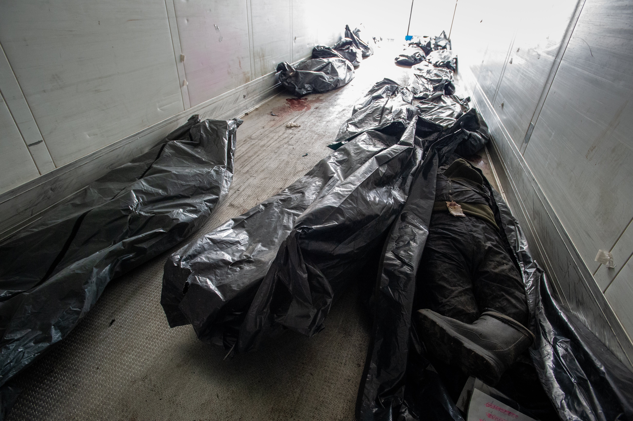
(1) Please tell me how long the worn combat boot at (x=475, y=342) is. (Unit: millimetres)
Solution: I'd say 290 millimetres.
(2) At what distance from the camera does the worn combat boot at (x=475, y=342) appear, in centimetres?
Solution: 95.5 centimetres from the camera.
